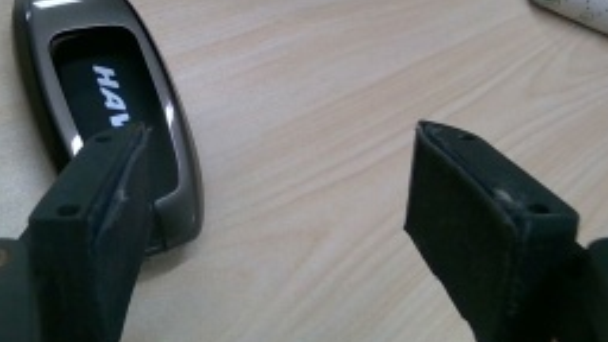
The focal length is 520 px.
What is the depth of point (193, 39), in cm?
18.3
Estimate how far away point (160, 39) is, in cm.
17.8
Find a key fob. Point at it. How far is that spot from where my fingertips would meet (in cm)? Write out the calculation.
Where the fingertips would meet: pixel (274, 162), depth ≈ 11.4 cm
Key fob: pixel (98, 86), depth ≈ 14.6 cm
Forward = object depth - fingertip depth = 14.6 - 11.4 = 3.2 cm
Right of the fingertips ≈ -4.7 cm
Down from the fingertips ≈ -1.9 cm
Total distance = √(forward² + right² + down²) = √(3.2² + (-4.7)² + (-1.9)²) = 6.0 cm
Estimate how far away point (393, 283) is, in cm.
16.8
